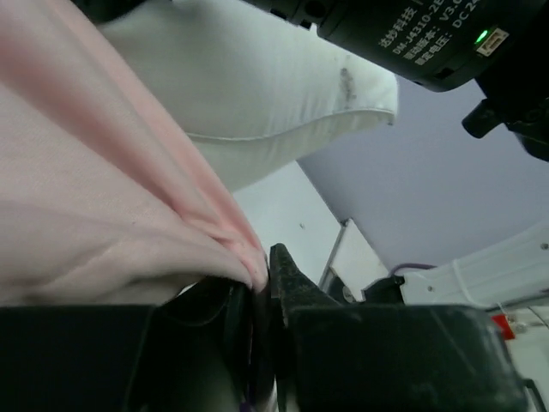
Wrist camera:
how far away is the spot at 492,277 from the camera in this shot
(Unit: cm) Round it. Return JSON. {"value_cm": 37}
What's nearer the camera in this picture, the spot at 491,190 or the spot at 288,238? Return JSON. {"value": "spot at 288,238"}
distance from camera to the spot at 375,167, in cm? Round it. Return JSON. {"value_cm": 68}
